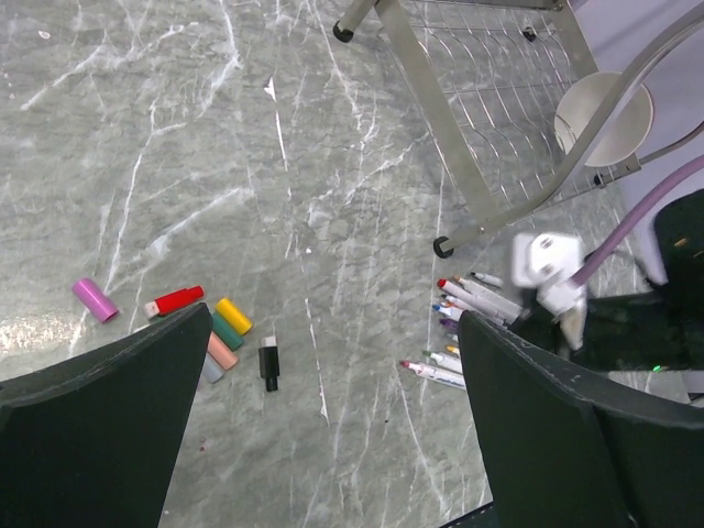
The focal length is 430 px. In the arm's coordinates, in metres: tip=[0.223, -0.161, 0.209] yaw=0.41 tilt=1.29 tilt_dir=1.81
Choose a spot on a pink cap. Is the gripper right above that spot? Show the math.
Pink cap: at (101, 307)
Where the gripper would land: (201, 372)
Gap right in the picture: about -0.070 m
Gap up in the picture: about 0.036 m
Picture right, in the arm's axes = (cos(yaw), sin(yaw)) = (cos(0.41), sin(0.41)) = (0.917, 0.399)
Picture up, in the arm's axes = (-sin(yaw), cos(yaw)) = (-0.399, 0.917)
Move = gap right * picture right + gap up * picture up = -0.070 * (0.917, 0.399) + 0.036 * (-0.399, 0.917) = (-0.079, 0.005) m
Target = tip + move = (0.223, -0.161) + (-0.079, 0.005) = (0.144, -0.156) m
Length of the move = sqrt((-0.079)^2 + 0.005^2) = 0.079 m
Lined up (within 0.02 m)? 0.079 >= 0.02, so no
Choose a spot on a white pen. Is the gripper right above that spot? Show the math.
White pen: at (443, 376)
Where the gripper would land: (201, 372)
Gap right in the picture: about 0.223 m
Gap up in the picture: about 0.012 m
Picture right, in the arm's axes = (cos(yaw), sin(yaw)) = (cos(0.41), sin(0.41)) = (0.917, 0.399)
Picture up, in the arm's axes = (-sin(yaw), cos(yaw)) = (-0.399, 0.917)
Move = gap right * picture right + gap up * picture up = 0.223 * (0.917, 0.399) + 0.012 * (-0.399, 0.917) = (0.200, 0.100) m
Target = tip + move = (0.223, -0.161) + (0.200, 0.100) = (0.423, -0.061) m
Length of the move = sqrt(0.200^2 + 0.100^2) = 0.224 m
Lined up (within 0.02 m)? 0.224 >= 0.02, so no
